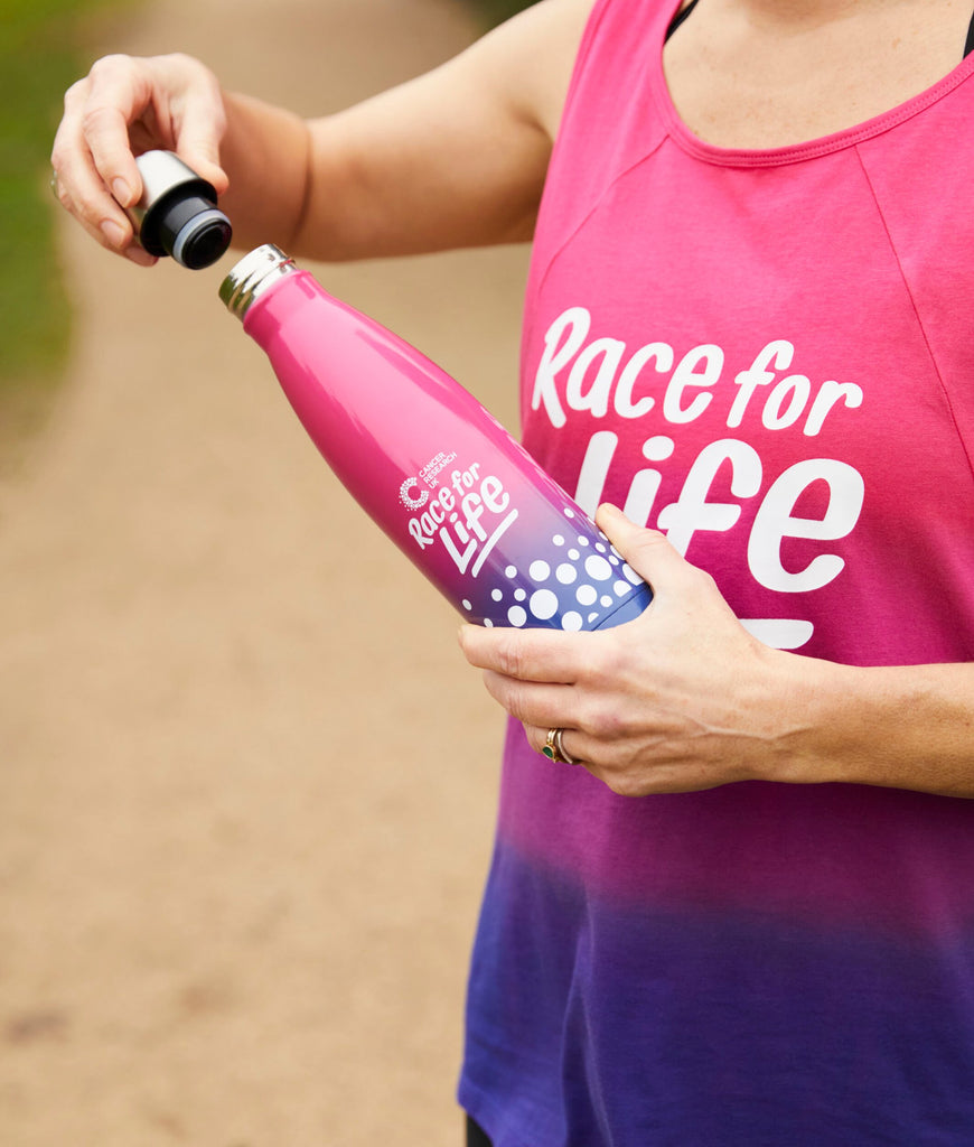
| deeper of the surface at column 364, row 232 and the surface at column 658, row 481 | The surface at column 364, row 232. |
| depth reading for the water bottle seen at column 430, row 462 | 76.6 cm. |
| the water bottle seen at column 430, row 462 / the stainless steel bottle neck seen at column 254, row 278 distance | 11.7 cm. |
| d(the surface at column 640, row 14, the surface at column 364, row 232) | 21.4 cm. |
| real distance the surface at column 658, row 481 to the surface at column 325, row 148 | 30.3 cm. |
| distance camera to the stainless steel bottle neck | 79.1 cm. |
